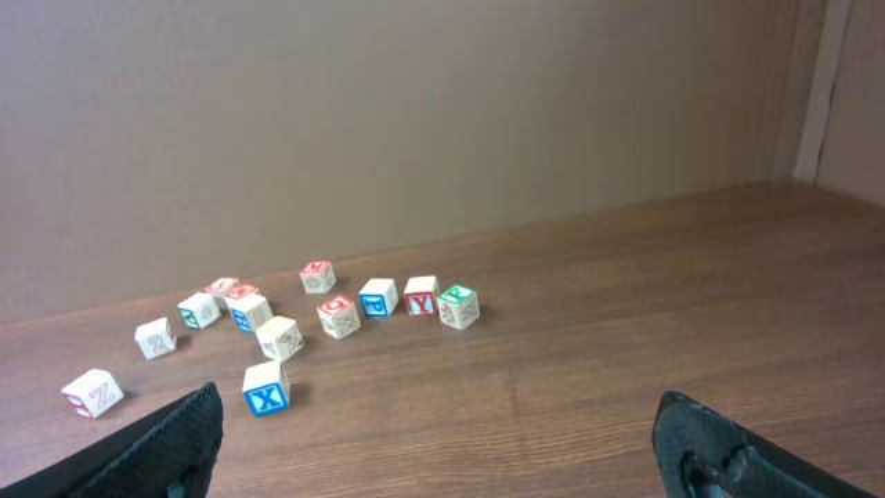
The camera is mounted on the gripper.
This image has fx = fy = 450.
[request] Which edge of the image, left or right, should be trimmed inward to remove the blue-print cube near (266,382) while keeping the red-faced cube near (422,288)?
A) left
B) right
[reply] A) left
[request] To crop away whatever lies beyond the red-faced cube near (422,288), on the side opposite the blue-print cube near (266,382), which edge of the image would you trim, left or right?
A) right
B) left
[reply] A) right
